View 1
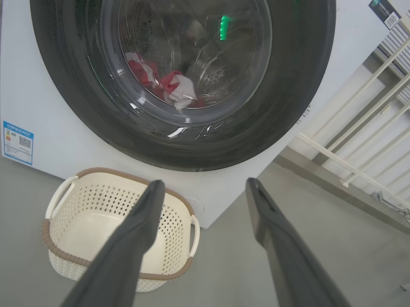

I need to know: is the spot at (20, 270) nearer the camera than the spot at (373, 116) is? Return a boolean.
True
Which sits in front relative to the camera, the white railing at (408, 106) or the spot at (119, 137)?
spot at (119, 137)
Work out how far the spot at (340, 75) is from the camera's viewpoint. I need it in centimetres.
40.0
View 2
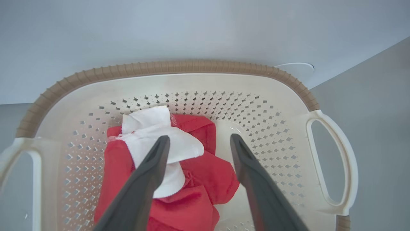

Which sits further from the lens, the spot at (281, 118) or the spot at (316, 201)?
spot at (281, 118)
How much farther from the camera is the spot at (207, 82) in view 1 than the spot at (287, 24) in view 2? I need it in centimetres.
34.5
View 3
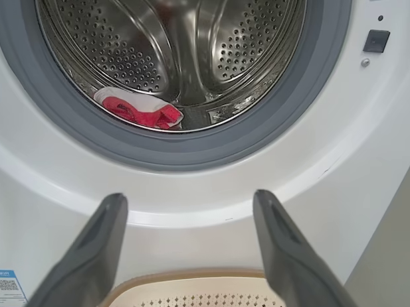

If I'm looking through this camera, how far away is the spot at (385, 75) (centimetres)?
35.3
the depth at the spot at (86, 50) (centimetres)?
40.0
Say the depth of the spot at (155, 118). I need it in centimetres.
45.4
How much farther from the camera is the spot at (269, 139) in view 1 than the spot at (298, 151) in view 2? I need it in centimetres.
25.4
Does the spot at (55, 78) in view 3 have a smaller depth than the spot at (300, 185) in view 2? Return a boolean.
False
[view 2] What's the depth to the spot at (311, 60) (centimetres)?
24.6
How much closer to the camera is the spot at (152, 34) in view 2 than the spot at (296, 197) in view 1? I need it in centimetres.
111.0
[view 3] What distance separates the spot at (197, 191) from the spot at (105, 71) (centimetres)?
19.9
